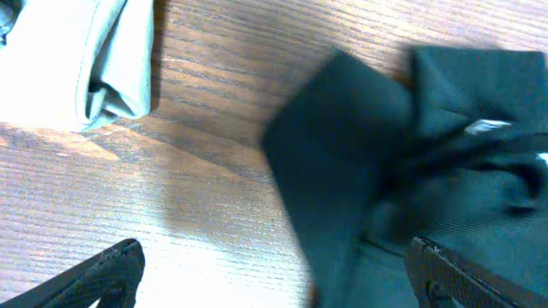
Question: how far to the small white tag @ (x=488, y=127) from the fingertips
Measure in m.
Answer: 0.206 m

Question: Within 0.04 m, is the end effector aimed at the black fabric @ (x=376, y=171)? Yes or no?
Answer: No

